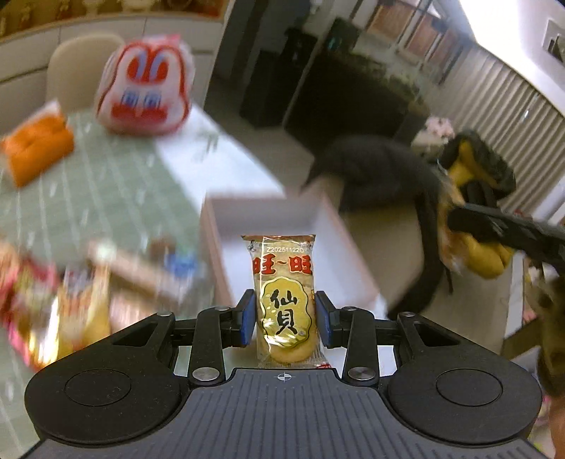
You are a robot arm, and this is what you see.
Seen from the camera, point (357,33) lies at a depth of 1667 millimeters.
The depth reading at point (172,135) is 520 millimeters.
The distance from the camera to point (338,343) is 100 millimeters.
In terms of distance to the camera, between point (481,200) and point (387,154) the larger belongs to point (481,200).
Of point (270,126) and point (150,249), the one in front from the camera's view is point (150,249).
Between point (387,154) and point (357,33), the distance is 1784 millimeters.
